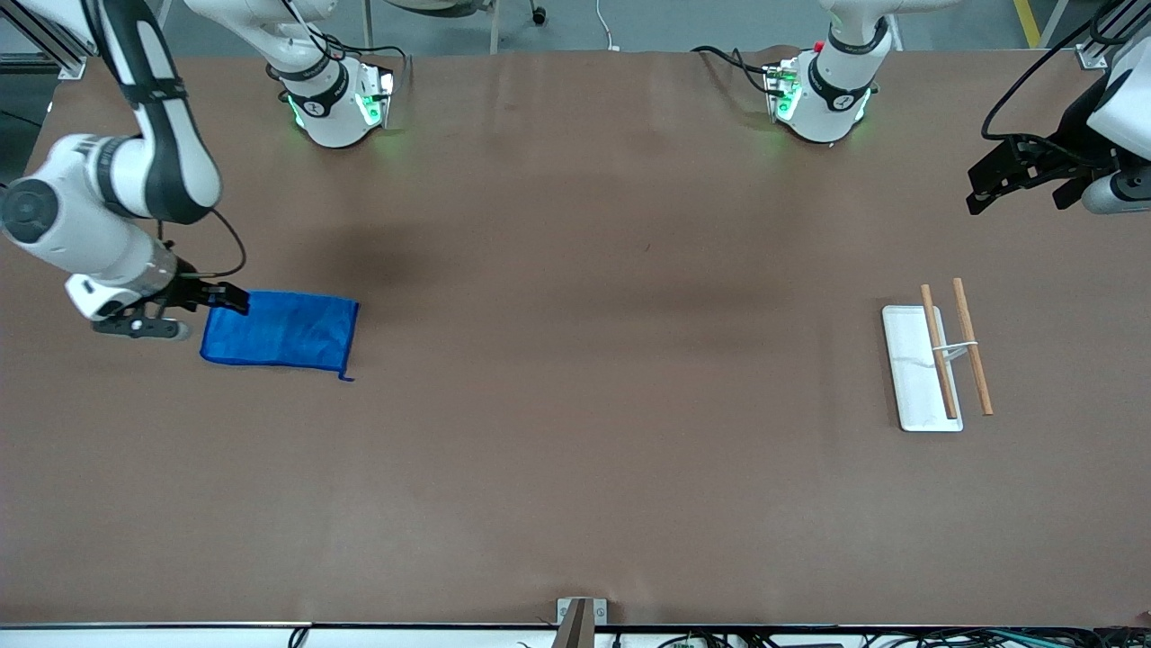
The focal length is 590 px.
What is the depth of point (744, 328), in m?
1.13
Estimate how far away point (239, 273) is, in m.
1.20
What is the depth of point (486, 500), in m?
1.03
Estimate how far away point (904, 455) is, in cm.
104.6
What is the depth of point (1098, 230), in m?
1.20
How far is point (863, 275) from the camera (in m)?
1.17
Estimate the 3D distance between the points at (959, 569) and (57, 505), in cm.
156.4
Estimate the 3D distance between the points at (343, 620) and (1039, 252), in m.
1.48
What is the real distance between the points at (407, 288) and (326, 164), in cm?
36.7
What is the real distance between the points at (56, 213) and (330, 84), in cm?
63.6
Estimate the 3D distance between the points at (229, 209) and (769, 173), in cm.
116.2
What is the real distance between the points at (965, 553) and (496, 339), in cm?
89.9
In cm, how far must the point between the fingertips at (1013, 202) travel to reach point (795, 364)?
52.7
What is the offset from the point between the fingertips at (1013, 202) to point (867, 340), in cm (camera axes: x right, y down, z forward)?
9.2, 16.1, 49.9
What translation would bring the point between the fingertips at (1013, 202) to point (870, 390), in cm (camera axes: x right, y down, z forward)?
8.1, 25.1, 46.4
